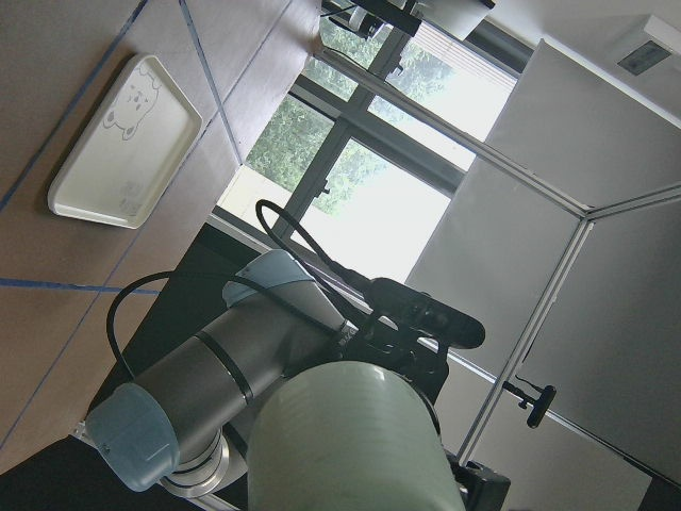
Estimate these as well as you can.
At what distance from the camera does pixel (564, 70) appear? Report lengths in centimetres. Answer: 274.6 centimetres
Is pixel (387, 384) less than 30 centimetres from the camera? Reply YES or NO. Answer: YES
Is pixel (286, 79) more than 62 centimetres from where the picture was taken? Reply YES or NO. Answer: YES
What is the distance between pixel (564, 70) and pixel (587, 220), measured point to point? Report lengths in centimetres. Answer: 173.7 centimetres
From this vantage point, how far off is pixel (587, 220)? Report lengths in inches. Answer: 54.8 inches
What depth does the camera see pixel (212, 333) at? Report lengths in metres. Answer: 0.406 metres
